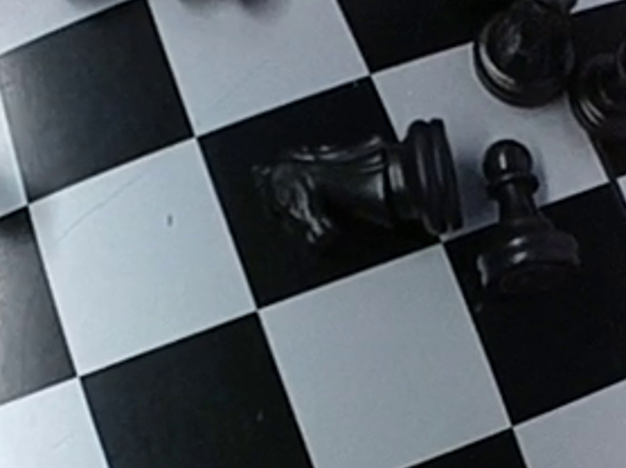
the spot at pixel (239, 192) camera depth (inches): 5.0
depth of the spot at pixel (440, 388) (inches): 4.6
camera-to-spot at pixel (498, 460) distance (inches): 4.5
the spot at pixel (507, 16) distance from the spot at pixel (359, 109) (inches): 1.2
camera range to the spot at pixel (543, 163) (inches): 5.0
the spot at pixel (359, 109) z-depth (inches): 5.1
depth reading for the spot at pixel (507, 16) (inches): 4.7
